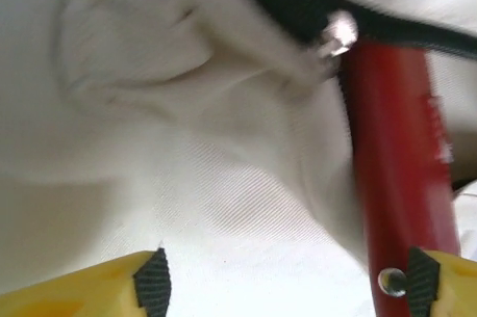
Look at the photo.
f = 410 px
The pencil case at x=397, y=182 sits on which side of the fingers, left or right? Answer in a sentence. The pencil case at x=397, y=182 is positioned to the gripper's right.
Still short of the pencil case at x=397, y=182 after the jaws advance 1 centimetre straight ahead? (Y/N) Y
